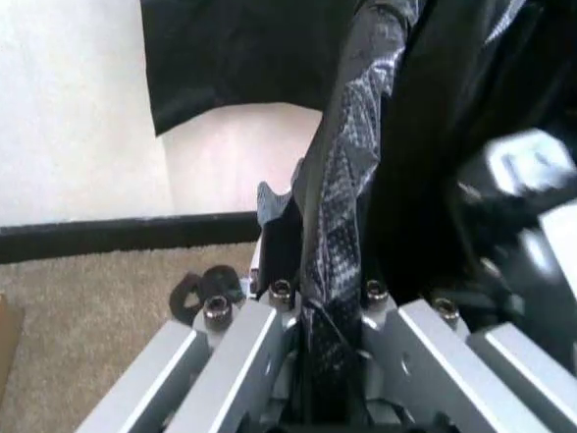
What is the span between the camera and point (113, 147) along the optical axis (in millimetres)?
401

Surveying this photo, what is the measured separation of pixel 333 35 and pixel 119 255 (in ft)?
1.309

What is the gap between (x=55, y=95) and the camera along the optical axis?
347 millimetres

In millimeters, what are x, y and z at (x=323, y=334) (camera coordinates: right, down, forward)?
(10, 24, 88)

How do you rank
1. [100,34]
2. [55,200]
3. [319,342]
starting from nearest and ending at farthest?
[319,342] → [100,34] → [55,200]

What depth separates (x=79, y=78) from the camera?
0.343 m

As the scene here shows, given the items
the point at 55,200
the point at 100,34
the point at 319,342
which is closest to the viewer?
the point at 319,342

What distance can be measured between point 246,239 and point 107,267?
0.727ft

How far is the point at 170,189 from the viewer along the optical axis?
463 mm

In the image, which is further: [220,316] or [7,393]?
[7,393]

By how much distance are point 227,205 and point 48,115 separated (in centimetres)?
24.8

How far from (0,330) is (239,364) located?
45.2 cm

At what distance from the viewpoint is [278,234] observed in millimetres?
127

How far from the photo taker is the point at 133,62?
351mm

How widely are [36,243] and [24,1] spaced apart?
26.4 centimetres

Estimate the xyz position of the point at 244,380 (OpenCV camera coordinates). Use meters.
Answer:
(-0.009, 0.026, 0.067)

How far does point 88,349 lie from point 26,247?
0.501 feet

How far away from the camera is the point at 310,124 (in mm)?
464

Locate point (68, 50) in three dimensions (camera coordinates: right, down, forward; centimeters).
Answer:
(-23.3, -13.1, 32.6)

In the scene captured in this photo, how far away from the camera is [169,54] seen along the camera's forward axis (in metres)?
0.301

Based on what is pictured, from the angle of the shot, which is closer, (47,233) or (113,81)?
(113,81)

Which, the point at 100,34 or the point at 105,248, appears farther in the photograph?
the point at 105,248

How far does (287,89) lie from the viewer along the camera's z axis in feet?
1.270
